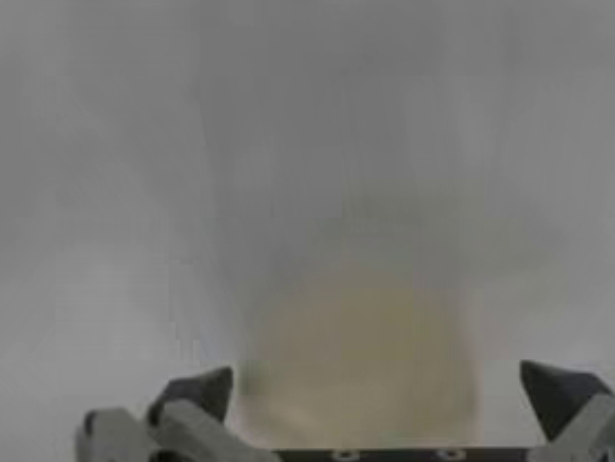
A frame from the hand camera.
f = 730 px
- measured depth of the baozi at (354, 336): 9.7 inches
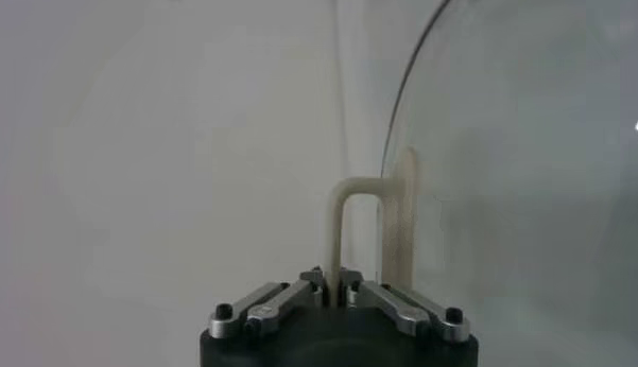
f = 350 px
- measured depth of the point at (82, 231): 20.8 inches
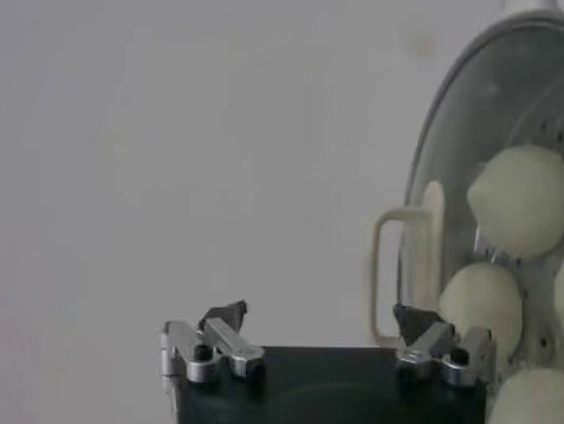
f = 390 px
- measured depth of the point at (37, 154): 23.1 inches
